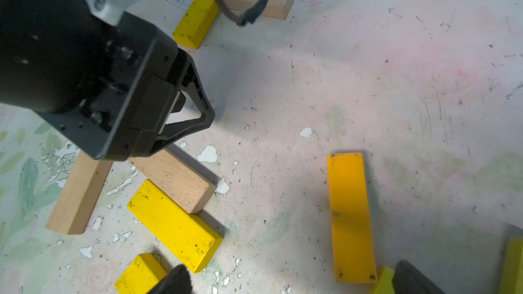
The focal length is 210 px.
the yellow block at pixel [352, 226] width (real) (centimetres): 2.9
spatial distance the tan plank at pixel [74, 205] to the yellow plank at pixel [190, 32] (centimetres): 20.9
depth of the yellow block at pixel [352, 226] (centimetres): 16.1
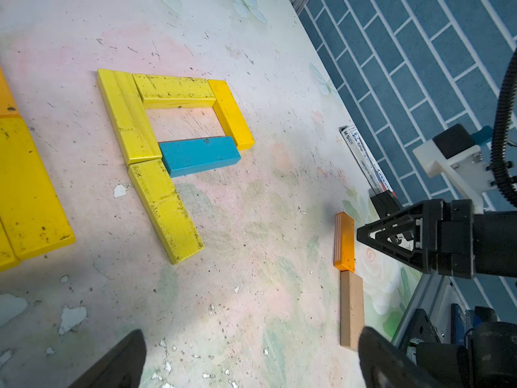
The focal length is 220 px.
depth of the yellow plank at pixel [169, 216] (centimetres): 19.0
